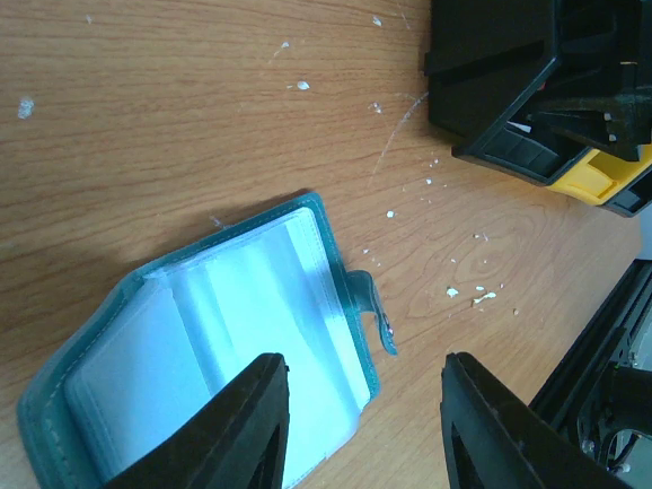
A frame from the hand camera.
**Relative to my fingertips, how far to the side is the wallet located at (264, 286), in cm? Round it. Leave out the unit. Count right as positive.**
-4

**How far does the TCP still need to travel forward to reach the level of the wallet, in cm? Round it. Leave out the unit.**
6

